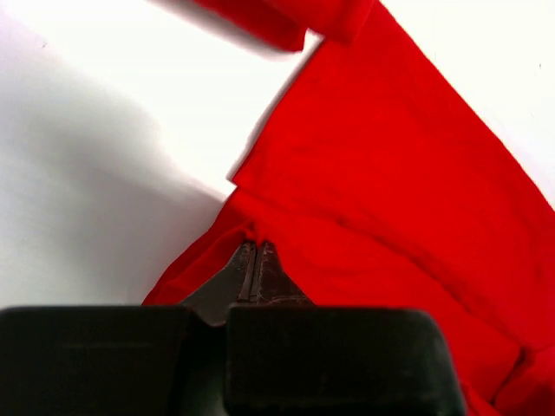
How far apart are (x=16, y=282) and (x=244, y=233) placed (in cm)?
12.0

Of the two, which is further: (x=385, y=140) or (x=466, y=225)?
(x=466, y=225)

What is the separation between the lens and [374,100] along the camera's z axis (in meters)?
0.22

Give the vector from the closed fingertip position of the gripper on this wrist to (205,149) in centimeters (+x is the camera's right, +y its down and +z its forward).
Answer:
(-3.1, -5.1, 3.7)

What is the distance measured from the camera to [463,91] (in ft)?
0.77

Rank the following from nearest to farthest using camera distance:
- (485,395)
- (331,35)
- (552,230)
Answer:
(331,35)
(552,230)
(485,395)

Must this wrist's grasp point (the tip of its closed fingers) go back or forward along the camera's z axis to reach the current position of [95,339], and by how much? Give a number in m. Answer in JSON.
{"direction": "back", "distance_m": 0.116}

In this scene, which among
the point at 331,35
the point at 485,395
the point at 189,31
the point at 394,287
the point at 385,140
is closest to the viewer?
the point at 331,35

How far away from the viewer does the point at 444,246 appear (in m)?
0.27

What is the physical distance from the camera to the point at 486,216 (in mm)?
277

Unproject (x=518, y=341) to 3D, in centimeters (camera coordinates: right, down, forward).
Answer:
(25.1, 13.2, 34.2)

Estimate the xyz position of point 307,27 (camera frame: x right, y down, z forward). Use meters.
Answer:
(0.014, -0.071, 0.130)

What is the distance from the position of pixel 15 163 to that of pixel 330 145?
0.551 feet

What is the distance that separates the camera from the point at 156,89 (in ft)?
0.56

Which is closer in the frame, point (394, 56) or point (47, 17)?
point (47, 17)

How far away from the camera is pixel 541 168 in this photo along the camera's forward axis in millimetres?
284

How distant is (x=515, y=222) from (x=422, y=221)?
102mm

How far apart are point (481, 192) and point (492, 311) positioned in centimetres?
12.3

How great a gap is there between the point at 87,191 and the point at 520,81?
302 mm

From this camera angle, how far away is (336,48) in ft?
0.65

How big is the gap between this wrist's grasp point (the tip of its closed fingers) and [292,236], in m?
0.07

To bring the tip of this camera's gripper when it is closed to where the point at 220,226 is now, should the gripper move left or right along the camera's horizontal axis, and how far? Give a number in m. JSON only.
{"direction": "left", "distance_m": 0.024}

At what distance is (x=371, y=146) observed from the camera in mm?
224

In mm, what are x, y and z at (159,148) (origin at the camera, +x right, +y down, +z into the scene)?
(-58, -33, 179)

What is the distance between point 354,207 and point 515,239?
0.574 ft

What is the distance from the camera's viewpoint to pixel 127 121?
0.17 m

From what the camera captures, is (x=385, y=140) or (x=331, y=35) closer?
(x=331, y=35)
